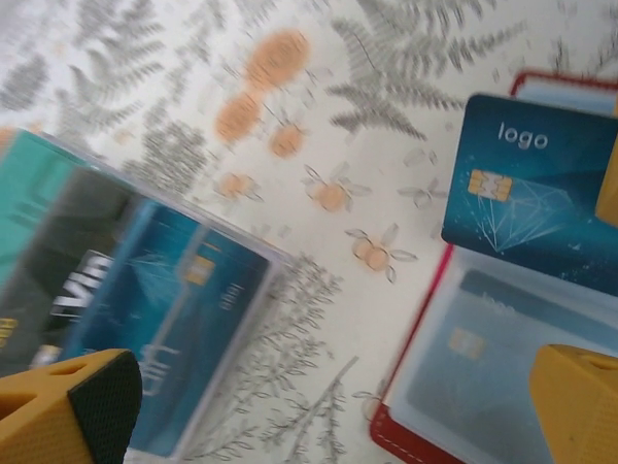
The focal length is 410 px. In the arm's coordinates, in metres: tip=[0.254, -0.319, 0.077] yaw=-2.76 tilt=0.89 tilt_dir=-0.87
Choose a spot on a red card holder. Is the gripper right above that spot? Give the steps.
Red card holder: at (413, 449)
Where the gripper would land: (396, 371)
Error right in the image ≈ 0.003 m
Error up in the image ≈ -0.025 m
Image right, in the arm's axes = (cos(yaw), sin(yaw)) = (cos(-2.76), sin(-2.76)) = (-0.928, -0.372)
Image up, in the arm's axes = (-sin(yaw), cos(yaw)) = (0.372, -0.928)
Move = error right * image right + error up * image up = 0.003 * (-0.928, -0.372) + (-0.025) * (0.372, -0.928) = (-0.012, 0.022) m
Goal = tip + move = (0.254, -0.319) + (-0.012, 0.022) = (0.242, -0.297) m
Length of the move = sqrt((-0.012)^2 + 0.022^2) = 0.025 m
Lined up (within 0.02 m)? 0.025 >= 0.02, so no
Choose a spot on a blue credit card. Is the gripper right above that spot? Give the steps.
Blue credit card: at (175, 296)
Where the gripper would land: (396, 371)
Error right in the image ≈ -0.082 m
Error up in the image ≈ 0.030 m
Image right, in the arm's axes = (cos(yaw), sin(yaw)) = (cos(-2.76), sin(-2.76)) = (-0.928, -0.372)
Image up, in the arm's axes = (-sin(yaw), cos(yaw)) = (0.372, -0.928)
Move = error right * image right + error up * image up = -0.082 * (-0.928, -0.372) + 0.030 * (0.372, -0.928) = (0.087, 0.003) m
Goal = tip + move = (0.254, -0.319) + (0.087, 0.003) = (0.341, -0.316) m
Length of the move = sqrt(0.087^2 + 0.003^2) = 0.087 m
Lined up (within 0.02 m)? 0.087 >= 0.02, so no
